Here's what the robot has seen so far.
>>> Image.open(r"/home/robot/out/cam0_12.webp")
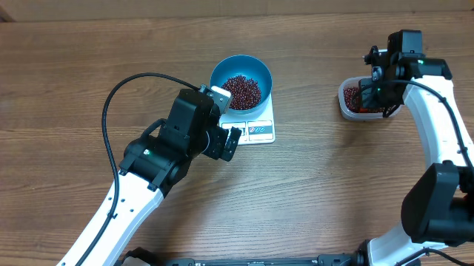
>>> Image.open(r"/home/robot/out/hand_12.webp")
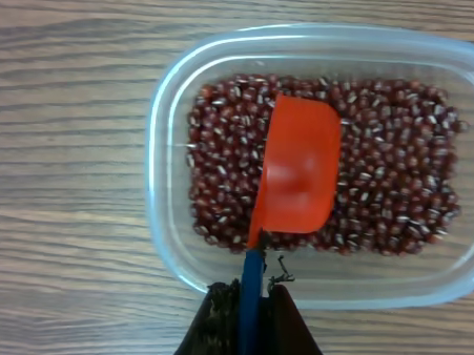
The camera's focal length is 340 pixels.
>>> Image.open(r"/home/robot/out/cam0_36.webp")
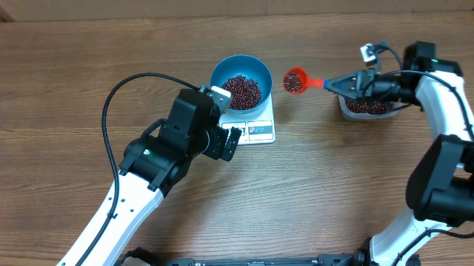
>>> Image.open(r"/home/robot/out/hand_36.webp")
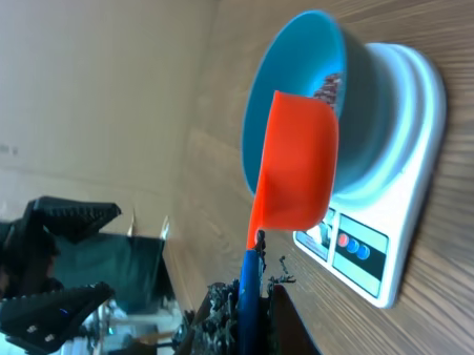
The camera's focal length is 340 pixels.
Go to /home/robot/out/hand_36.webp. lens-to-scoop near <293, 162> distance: 13.1 cm
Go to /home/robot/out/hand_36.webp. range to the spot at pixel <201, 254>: 77.1 cm
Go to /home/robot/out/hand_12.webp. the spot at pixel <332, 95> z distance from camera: 17.2 cm
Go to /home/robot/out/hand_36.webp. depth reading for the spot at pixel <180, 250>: 93.1 cm
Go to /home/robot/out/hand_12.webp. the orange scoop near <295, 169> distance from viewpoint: 13.5 cm
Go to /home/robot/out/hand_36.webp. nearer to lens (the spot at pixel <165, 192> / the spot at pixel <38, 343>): the spot at pixel <38, 343>
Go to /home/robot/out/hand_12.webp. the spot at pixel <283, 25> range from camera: 20.2 cm
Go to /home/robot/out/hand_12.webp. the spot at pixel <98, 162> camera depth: 21.8 cm
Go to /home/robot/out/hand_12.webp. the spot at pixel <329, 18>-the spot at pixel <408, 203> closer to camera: the spot at pixel <408, 203>
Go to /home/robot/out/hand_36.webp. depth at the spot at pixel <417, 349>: 24.8 cm
